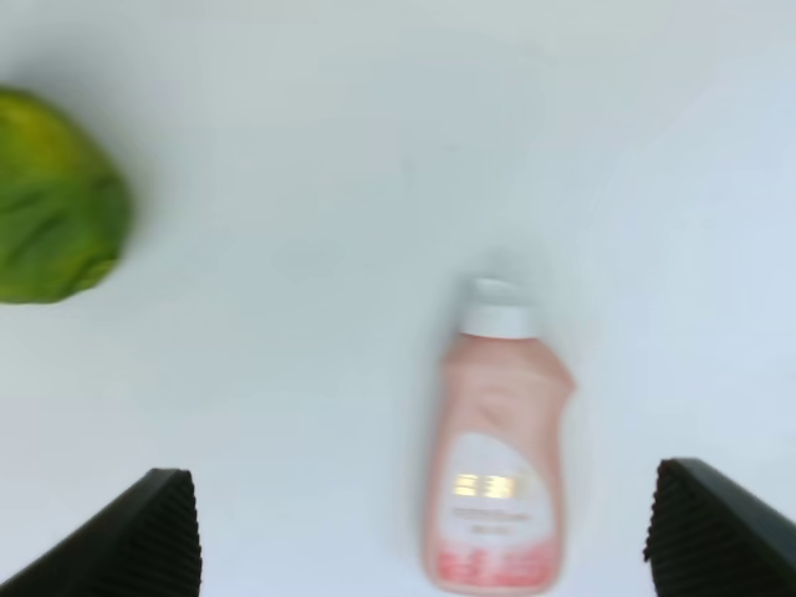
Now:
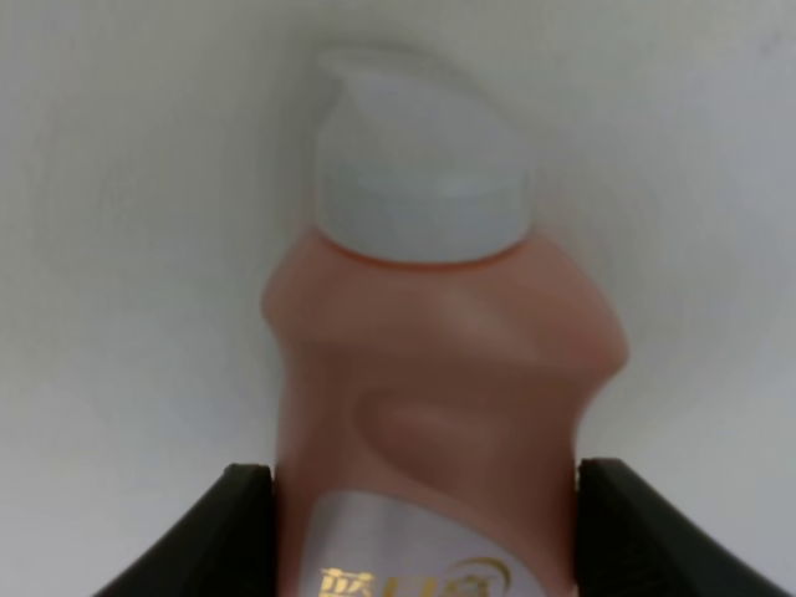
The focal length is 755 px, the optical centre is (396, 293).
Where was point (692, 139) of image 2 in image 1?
[597, 326]
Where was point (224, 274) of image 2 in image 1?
[422, 369]
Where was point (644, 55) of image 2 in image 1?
[577, 296]
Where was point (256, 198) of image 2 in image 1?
[438, 339]
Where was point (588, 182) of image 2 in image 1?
[561, 340]
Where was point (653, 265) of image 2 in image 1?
[588, 376]
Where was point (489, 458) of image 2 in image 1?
[527, 428]
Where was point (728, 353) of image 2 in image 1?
[624, 418]
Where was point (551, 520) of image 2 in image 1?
[551, 461]
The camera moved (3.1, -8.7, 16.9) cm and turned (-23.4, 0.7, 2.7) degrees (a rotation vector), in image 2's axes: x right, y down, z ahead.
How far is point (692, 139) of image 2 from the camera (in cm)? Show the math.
In image 1: (597, 326)
Lens distortion: small
Corrected for the turn = (597, 326) rotated by (23.4, -0.7, -2.7) degrees = (595, -5)
Disparity in y = -5 − 139 = -144 px
Pixels from centre = -5 − 293 = -298 px
Depth = (focal length × move down − pixels from centre × move ahead) ÷ disparity = (755 × (-8.7) − (-298) × 16.9) ÷ (-144) = (-6568.5 − (-5036.2)) ÷ (-144) = -1532.3 ÷ (-144) = 10.6 cm
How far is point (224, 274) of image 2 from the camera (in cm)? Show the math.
In image 1: (422, 369)
Lens distortion: small
Corrected for the turn = (422, 369) rotated by (23.4, -0.7, -2.7) degrees = (410, 52)
Disparity in y = 52 − 274 = -222 px
Pixels from centre = 52 − 293 = -241 px
Depth = (focal length × move down − pixels from centre × move ahead) ÷ disparity = (755 × (-8.7) − (-241) × 16.9) ÷ (-222) = (-6568.5 − (-4072.9)) ÷ (-222) = -2495.6 ÷ (-222) = 11.2 cm
